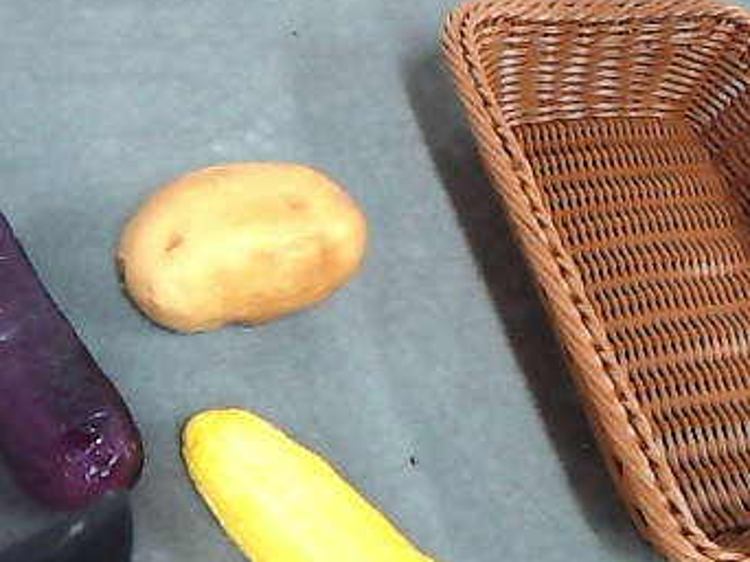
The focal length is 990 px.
What's the actual width across the potato at (x=246, y=242)?
[A] 6.0 centimetres
[B] 12.5 centimetres
A

Which one's nearer, the eggplant at (x=55, y=418) or the basket at (x=656, y=137)?
[A] the eggplant
[B] the basket
A

The length of the potato at (x=246, y=242) is what?
[A] 4.5 centimetres
[B] 9.2 centimetres
[C] 18.8 centimetres
B

How far back from the lens is the potato at (x=246, y=242)?
[A] 36.6 centimetres
[B] 53.4 centimetres
A

